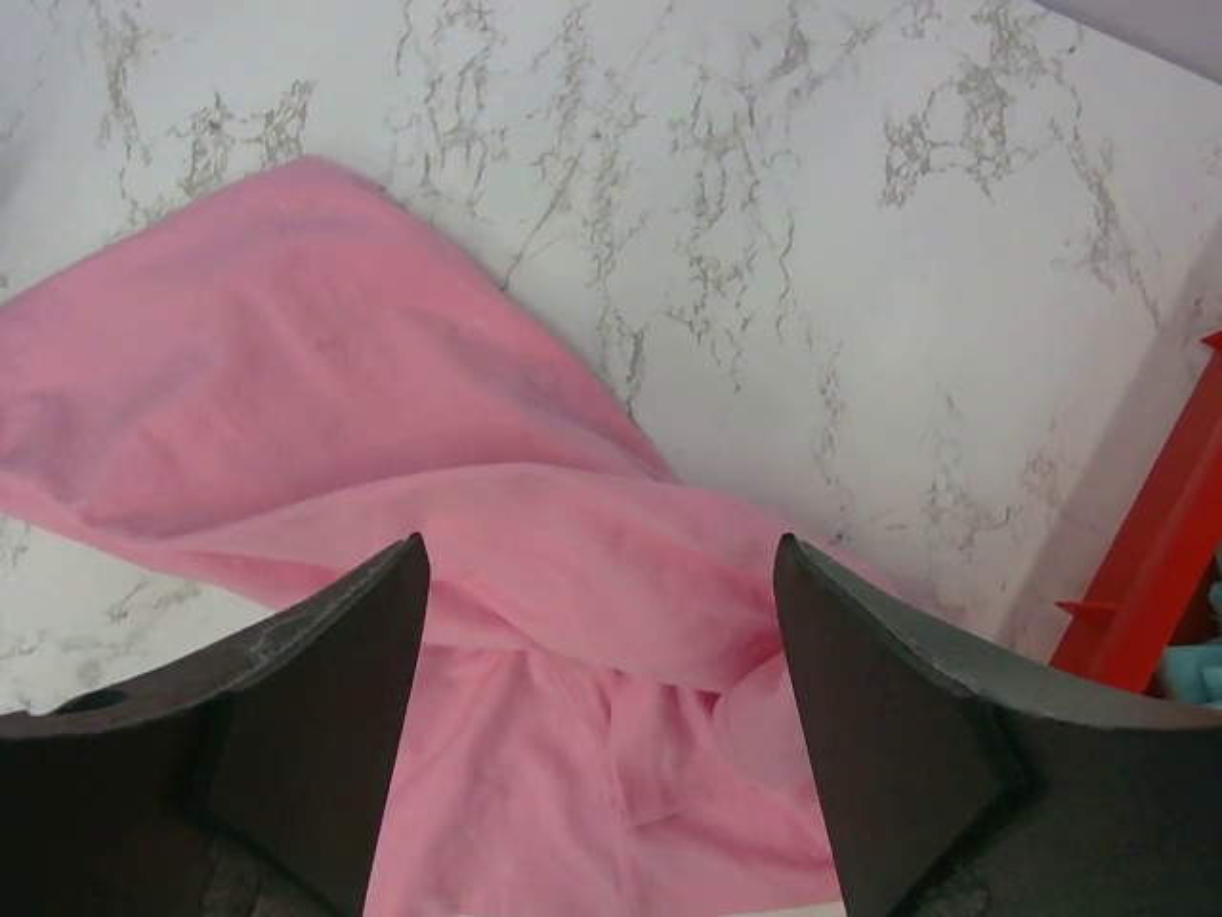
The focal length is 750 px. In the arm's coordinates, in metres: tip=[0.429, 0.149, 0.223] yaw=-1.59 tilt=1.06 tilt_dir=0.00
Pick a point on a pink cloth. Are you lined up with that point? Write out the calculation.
Pink cloth: at (281, 383)
Spot straight below the gripper: (615, 584)
Offset right in the image ≈ -0.158 m
Offset up in the image ≈ 0.095 m
Image right, in the arm's axes = (cos(yaw), sin(yaw)) = (cos(-1.59), sin(-1.59)) = (-0.019, -1.000)
Image up, in the arm's axes = (-sin(yaw), cos(yaw)) = (1.000, -0.019)
Move = offset right × image right + offset up × image up = -0.158 × (-0.019, -1.000) + 0.095 × (1.000, -0.019) = (0.098, 0.156) m
Target = tip + move = (0.429, 0.149) + (0.098, 0.156) = (0.527, 0.305) m
Length of the move = √(0.098² + 0.156²) = 0.184 m
Lined up (within 0.02 m)? 0.184 ≥ 0.02, so no
